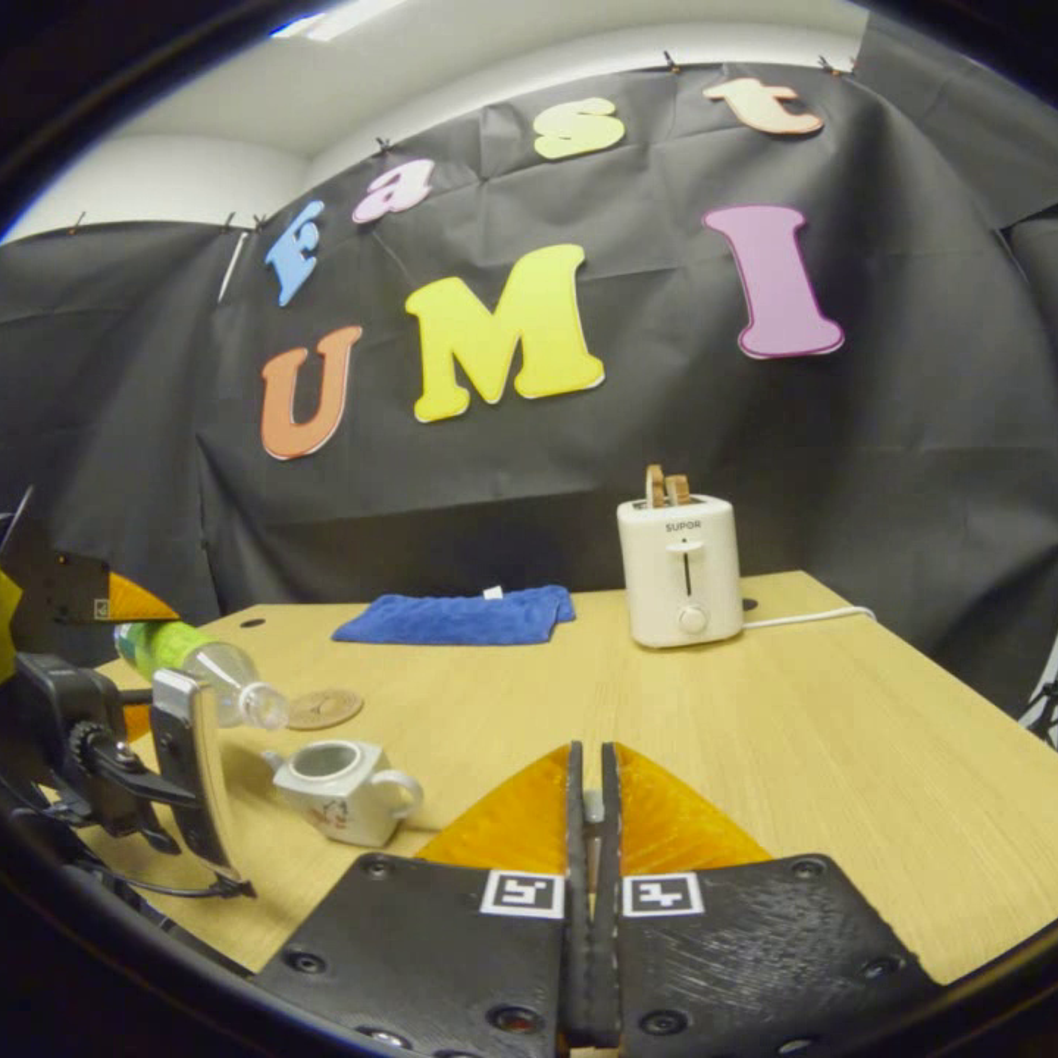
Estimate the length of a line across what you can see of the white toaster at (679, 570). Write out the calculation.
True span ≈ 12.3 cm
Edge pixels: (625, 576), (738, 564)
Span in pixels = √((738 - 625)² + (576 - 564)²) = 114 px
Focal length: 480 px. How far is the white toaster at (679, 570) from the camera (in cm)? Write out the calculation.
Distance from the camera = focal length · true span / span in pixels = 480 · 12.3 / 114 = 51.8 cm
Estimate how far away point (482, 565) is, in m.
0.874
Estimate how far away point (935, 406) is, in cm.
57.1
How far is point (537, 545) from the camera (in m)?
0.835
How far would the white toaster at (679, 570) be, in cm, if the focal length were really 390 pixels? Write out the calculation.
Distance from the camera = focal length · true span / span in pixels = 390 · 12.3 / 114 = 42.1 cm
